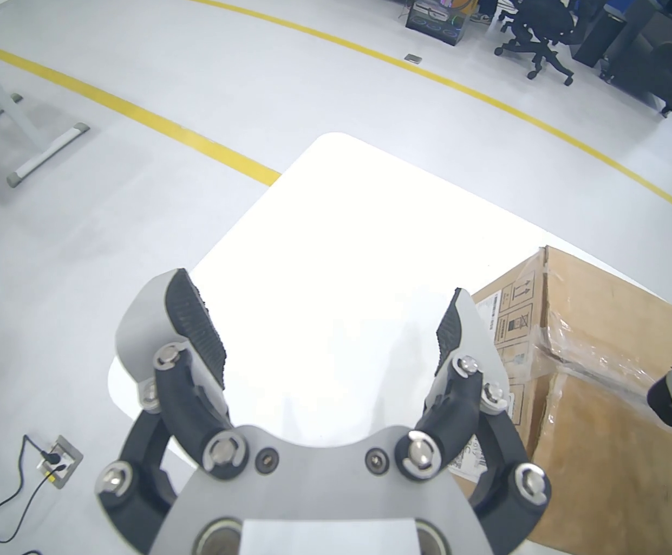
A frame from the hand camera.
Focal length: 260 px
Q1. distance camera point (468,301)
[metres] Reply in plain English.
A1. Approximately 0.11 m.

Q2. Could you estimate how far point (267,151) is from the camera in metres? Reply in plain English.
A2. Its depth is about 1.29 m.

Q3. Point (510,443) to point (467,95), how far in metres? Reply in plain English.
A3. That's roughly 2.29 m.

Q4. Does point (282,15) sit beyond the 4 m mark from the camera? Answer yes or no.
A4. No

